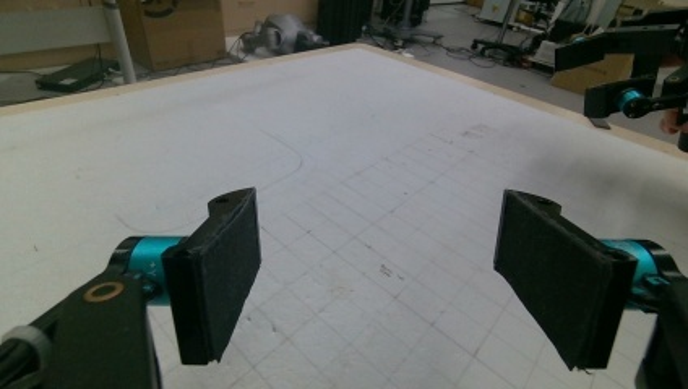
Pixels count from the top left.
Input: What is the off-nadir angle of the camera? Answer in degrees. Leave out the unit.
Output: 53
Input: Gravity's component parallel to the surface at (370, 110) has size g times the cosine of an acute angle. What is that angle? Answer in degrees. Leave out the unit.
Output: 90
